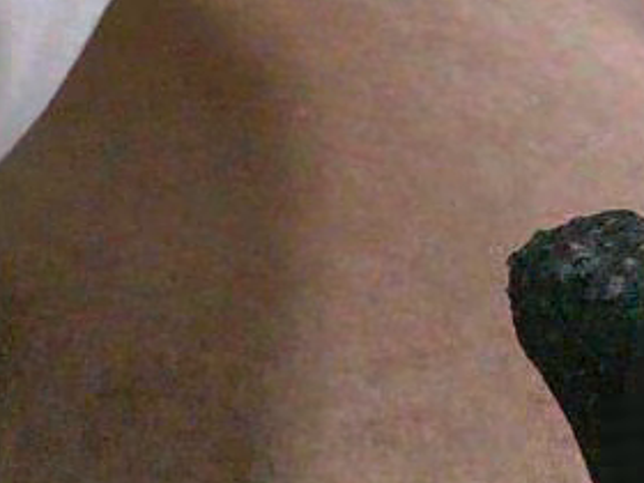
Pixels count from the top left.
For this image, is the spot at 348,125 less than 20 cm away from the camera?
no
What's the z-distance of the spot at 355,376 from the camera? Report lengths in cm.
~27.0 cm
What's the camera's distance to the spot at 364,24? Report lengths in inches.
~14.7 in
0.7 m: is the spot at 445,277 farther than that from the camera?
no
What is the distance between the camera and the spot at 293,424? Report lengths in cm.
~25.6 cm
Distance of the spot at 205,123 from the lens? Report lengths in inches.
~12.4 in
